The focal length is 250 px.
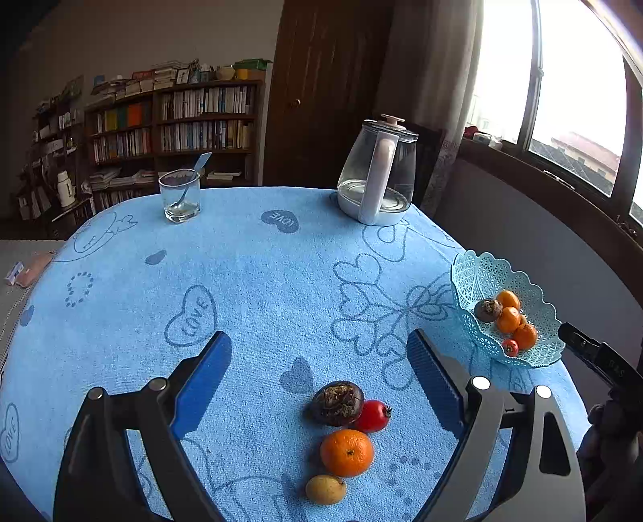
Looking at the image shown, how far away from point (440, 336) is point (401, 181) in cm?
29.7

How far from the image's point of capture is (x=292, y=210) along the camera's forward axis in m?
0.456

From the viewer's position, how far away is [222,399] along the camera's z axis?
176 millimetres

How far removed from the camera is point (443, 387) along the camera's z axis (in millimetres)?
73

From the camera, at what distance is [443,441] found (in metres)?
0.161

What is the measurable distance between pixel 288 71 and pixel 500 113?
1473mm

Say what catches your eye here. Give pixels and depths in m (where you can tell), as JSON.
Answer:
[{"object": "dark passion fruit", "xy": [336, 402], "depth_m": 0.167}, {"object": "red tomato", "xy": [374, 416], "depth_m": 0.164}, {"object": "small yellow fruit", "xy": [326, 489]}, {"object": "blue cloth", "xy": [261, 281], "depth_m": 0.295}]

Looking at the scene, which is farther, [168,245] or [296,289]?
[168,245]

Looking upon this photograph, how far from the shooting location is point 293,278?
30.7 centimetres

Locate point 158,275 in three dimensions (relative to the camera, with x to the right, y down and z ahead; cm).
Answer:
(-20.3, 1.4, 26.7)

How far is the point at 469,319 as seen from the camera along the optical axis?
0.227 metres

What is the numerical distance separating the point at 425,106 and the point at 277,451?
4.663ft

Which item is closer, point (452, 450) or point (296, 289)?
point (452, 450)

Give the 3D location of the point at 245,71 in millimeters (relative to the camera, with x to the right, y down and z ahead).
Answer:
(-494, -1309, 1236)

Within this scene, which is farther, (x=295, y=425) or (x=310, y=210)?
(x=310, y=210)

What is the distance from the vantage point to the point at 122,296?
0.228m

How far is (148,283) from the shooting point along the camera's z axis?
25.4cm

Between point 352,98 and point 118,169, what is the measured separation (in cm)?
207.6
